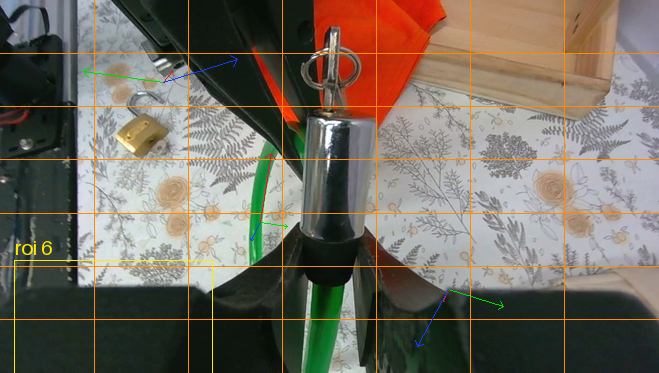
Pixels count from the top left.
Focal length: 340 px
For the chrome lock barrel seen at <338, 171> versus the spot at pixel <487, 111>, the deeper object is the spot at pixel <487, 111>.
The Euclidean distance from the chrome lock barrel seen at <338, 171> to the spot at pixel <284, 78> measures 6.8 centimetres.
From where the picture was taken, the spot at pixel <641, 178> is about 35.8 centimetres away.
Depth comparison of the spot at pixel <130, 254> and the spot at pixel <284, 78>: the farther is the spot at pixel <130, 254>.
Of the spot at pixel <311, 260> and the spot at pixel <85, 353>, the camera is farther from the spot at pixel <311, 260>.
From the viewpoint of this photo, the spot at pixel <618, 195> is 35.3 centimetres away.
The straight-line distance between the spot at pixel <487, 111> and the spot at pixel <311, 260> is 36.7 centimetres.
